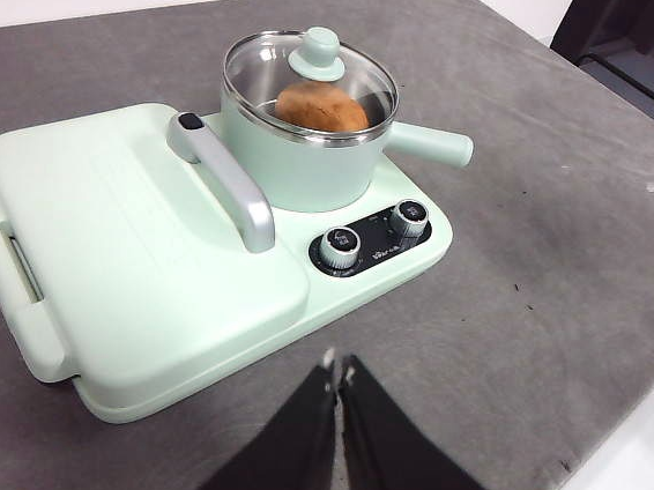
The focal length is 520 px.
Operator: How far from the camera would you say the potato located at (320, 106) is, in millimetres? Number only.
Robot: 456
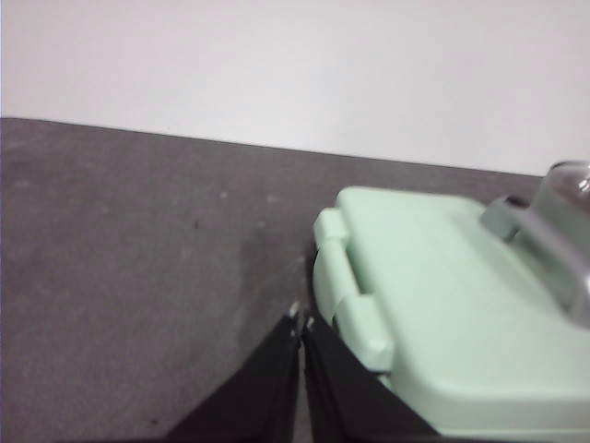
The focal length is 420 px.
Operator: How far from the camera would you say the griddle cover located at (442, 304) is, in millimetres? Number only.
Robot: 294
